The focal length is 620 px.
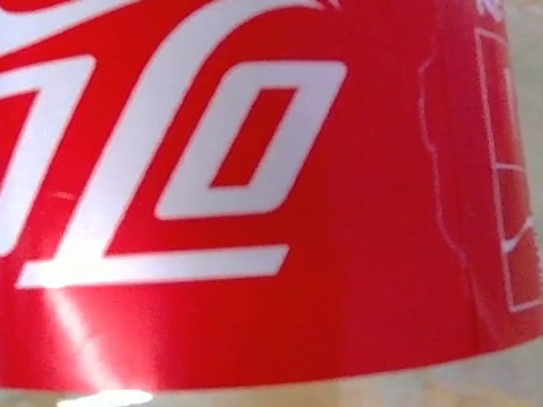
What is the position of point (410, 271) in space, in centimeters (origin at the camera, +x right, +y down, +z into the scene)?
(1.3, 0.6, 5.9)

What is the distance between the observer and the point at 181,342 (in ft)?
0.17

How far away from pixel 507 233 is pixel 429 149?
0.01 metres

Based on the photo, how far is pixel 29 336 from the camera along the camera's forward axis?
0.181 ft

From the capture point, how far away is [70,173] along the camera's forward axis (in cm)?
5.5

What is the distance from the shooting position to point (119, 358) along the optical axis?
0.05m

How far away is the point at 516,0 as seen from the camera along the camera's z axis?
0.30m

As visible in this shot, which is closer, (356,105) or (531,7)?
(356,105)

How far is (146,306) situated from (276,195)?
0.01 m

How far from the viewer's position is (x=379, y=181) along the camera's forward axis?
59 millimetres

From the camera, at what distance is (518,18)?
30.0 cm

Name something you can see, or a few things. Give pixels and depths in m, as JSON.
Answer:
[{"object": "red-labelled bottle", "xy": [212, 110], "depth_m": 0.055}]

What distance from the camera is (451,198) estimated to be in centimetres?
6.3

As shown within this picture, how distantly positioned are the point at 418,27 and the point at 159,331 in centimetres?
3.9

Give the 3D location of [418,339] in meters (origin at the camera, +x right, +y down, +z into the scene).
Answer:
(0.014, 0.013, 0.059)

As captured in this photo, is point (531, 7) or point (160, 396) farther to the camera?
point (531, 7)

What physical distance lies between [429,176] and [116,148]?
30 mm
